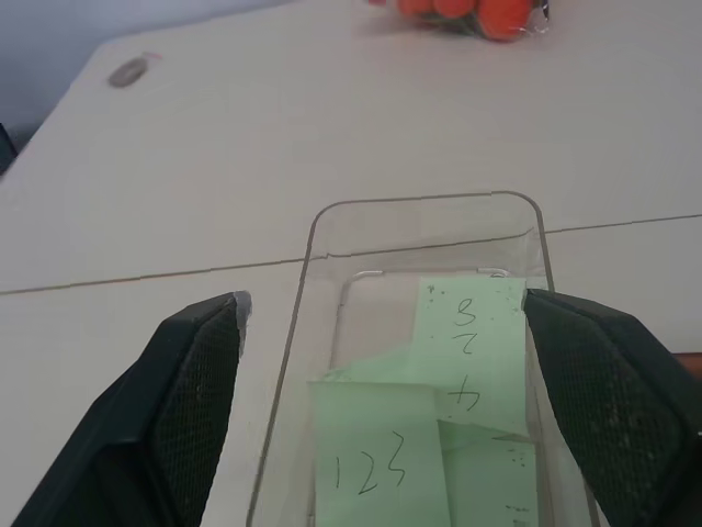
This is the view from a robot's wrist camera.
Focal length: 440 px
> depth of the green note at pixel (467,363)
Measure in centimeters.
Approximately 20.4 cm
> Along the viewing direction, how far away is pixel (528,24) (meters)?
Approximately 0.395 m
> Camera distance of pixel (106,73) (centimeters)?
Approximately 55.5 cm
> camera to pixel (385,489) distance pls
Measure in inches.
Approximately 7.0 in
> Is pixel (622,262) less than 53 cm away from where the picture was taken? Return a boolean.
True
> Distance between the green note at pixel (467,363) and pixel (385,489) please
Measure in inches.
Approximately 2.6 in
